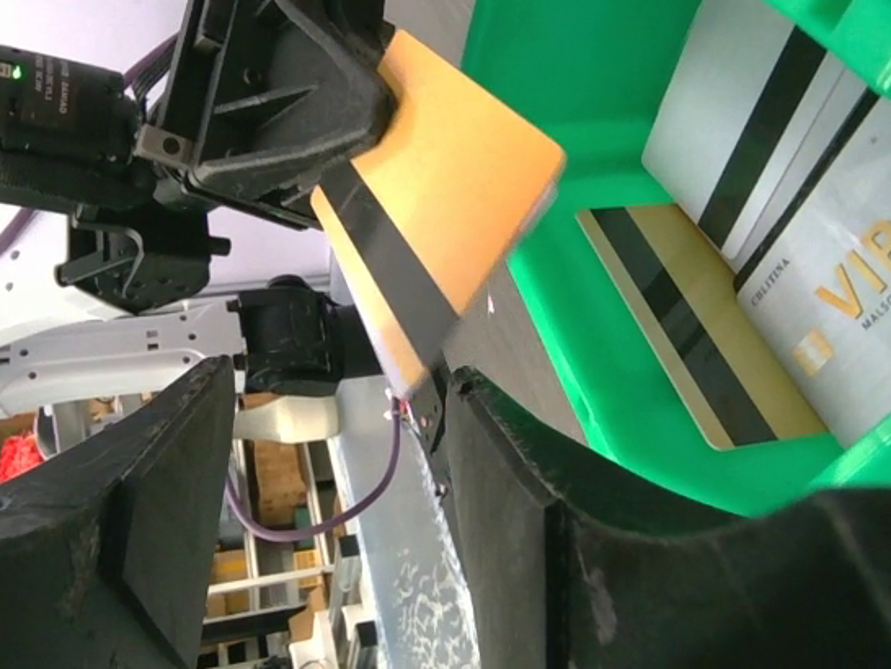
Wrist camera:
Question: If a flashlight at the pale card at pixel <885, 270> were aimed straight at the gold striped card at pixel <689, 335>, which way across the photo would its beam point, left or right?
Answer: left

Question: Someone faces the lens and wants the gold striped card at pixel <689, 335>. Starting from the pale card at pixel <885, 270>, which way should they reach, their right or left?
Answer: right

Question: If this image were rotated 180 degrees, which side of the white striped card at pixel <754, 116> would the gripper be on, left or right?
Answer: right

